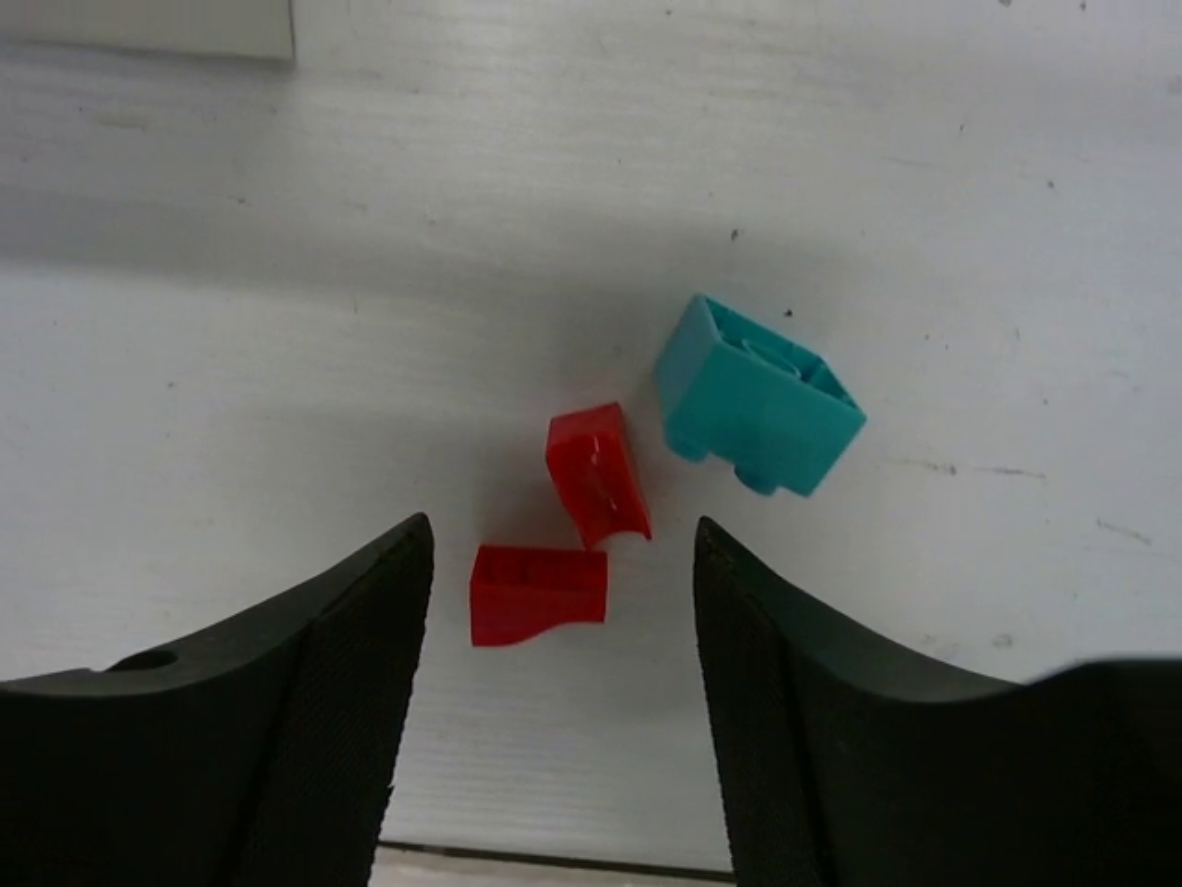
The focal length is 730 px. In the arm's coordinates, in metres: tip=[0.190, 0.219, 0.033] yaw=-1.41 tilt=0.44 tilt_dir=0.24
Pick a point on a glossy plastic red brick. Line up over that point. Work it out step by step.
Glossy plastic red brick: at (527, 592)
Going straight down, the gripper lands at: (565, 507)
Gap right in the image ~ -0.009 m
Gap up in the image ~ -0.022 m
Image right, in the arm's axes = (cos(yaw), sin(yaw)) = (cos(-1.41), sin(-1.41)) = (0.160, -0.987)
Image up, in the arm's axes = (-sin(yaw), cos(yaw)) = (0.987, 0.160)
Move = gap right * image right + gap up * image up = -0.009 * (0.160, -0.987) + (-0.022) * (0.987, 0.160) = (-0.023, 0.005) m
New position = tip + move = (0.190, 0.219) + (-0.023, 0.005) = (0.167, 0.224) m
Length of the move = sqrt((-0.023)**2 + 0.005**2) = 0.024 m
Lined up already (within 0.02 m)? 0.024 >= 0.02, so no
